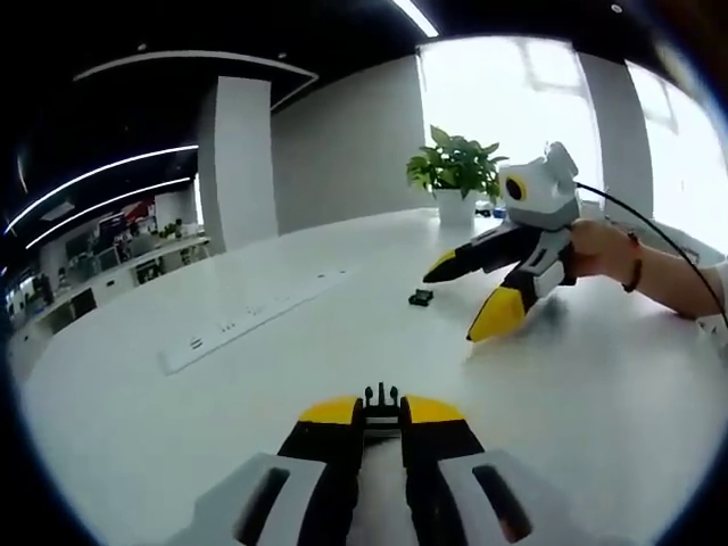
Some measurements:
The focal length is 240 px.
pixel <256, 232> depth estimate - 2.26 metres.
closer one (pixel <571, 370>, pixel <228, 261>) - Pixel <571, 370>.
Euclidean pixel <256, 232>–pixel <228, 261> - 1.98 metres.
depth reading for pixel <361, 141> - 2.37 metres.
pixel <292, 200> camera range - 3.20 metres.
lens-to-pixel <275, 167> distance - 3.18 metres.
